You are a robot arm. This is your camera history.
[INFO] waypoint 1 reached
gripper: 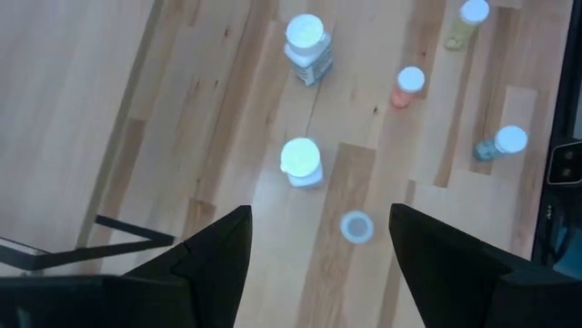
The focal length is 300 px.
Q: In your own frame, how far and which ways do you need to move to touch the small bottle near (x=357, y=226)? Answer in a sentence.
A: It's 0.053 metres to the right, 0.101 metres down and 0.160 metres forward.
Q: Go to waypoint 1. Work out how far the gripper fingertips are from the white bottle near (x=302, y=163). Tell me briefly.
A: 0.177 metres away.
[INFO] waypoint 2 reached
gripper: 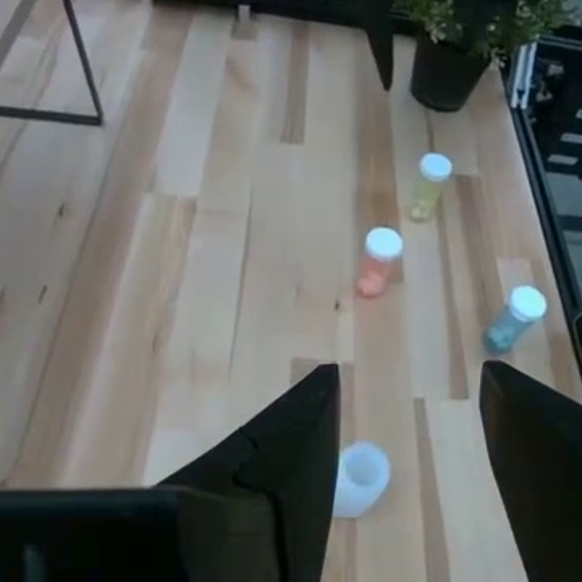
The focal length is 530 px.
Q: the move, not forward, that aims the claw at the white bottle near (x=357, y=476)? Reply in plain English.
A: 0.013 metres to the left and 0.138 metres down, then it's aligned.
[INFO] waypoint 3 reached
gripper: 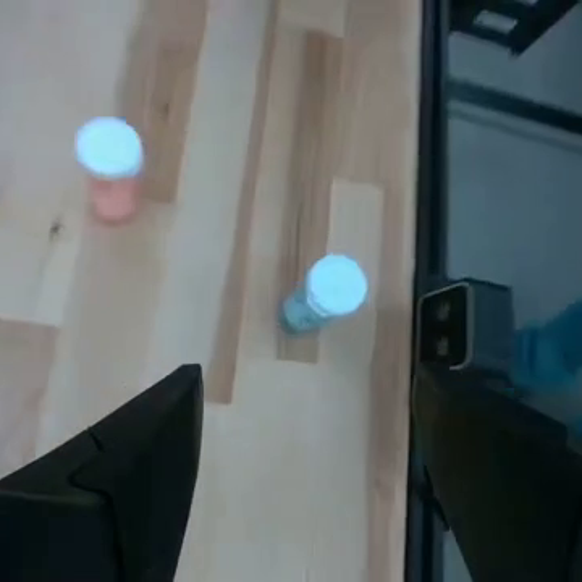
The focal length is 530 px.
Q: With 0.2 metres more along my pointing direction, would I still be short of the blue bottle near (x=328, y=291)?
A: No
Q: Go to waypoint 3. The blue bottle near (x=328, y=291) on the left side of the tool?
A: No
